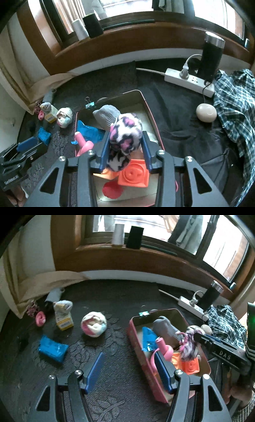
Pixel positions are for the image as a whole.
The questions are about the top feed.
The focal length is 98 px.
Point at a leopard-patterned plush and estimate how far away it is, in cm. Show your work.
Pixel: (125, 127)
Opposite edges: (109, 140), (140, 144)
Span in the image = sqrt((140 - 109)^2 + (144 - 140)^2) = 31 px
Real span: about 3.4 cm
Depth = focal length * real span / span in the image = 98 * 3.4 / 31 = 10.7 cm
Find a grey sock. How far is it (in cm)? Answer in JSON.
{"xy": [106, 114], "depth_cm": 20.1}
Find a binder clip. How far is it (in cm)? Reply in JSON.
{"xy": [90, 104], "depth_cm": 23.7}
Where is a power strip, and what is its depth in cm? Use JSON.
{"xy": [189, 81], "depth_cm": 25.3}
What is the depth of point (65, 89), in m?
0.422
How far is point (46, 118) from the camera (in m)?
0.292
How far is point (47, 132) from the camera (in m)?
0.302
